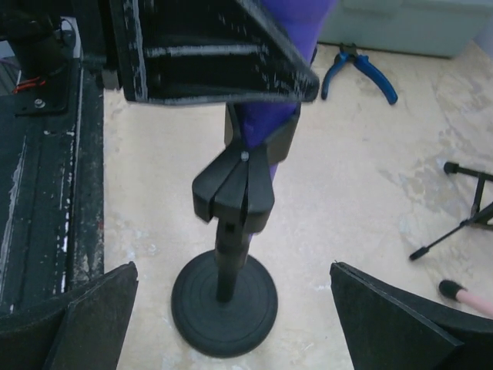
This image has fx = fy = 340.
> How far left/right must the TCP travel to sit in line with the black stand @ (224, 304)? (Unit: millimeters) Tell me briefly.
11 mm left, approximately.
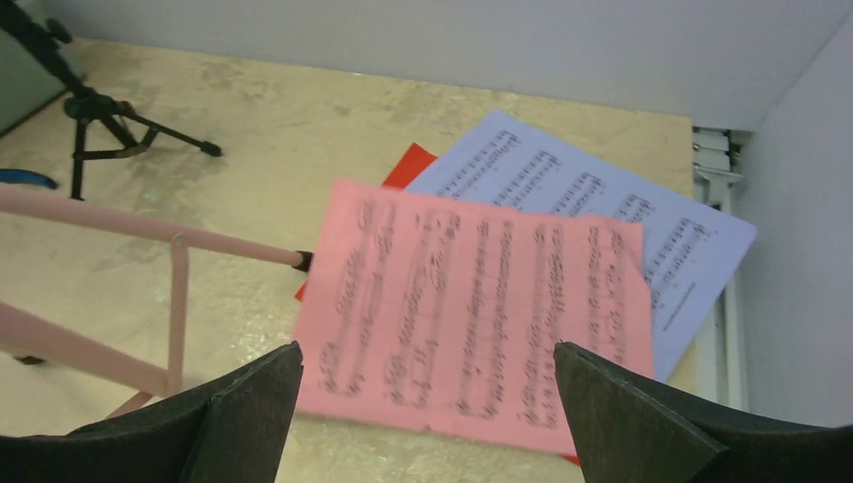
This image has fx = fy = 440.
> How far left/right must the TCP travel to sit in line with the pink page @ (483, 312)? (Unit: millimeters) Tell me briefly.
48 mm right, approximately.
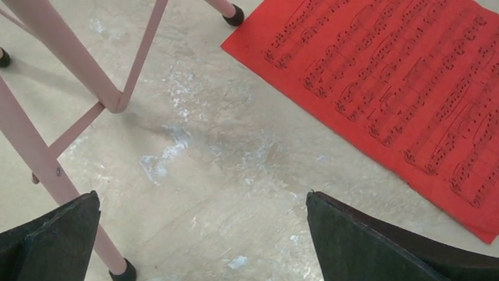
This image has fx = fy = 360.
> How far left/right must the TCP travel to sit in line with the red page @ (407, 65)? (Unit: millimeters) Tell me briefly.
201 mm right, approximately.
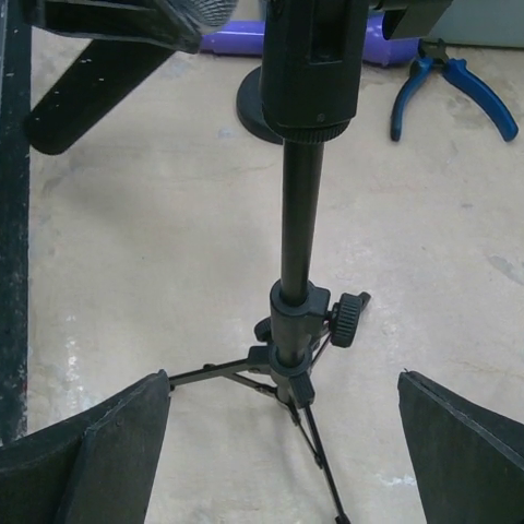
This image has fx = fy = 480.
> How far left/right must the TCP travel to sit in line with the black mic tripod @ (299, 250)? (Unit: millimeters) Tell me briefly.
5 mm right, approximately.
